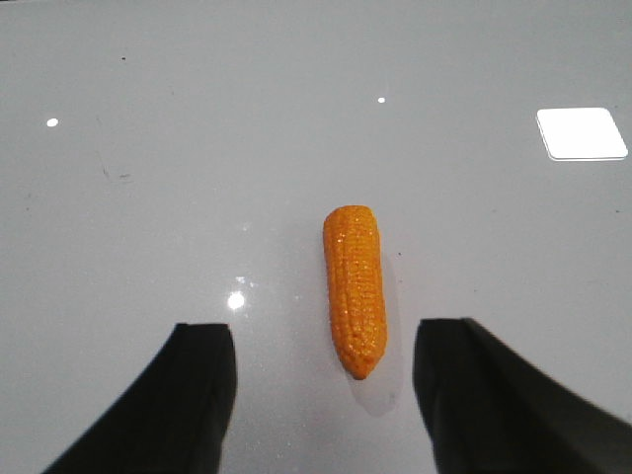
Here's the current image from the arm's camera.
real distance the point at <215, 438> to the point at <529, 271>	34cm
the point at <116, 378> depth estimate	35cm
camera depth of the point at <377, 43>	60cm
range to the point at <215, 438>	9cm
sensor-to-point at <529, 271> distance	38cm
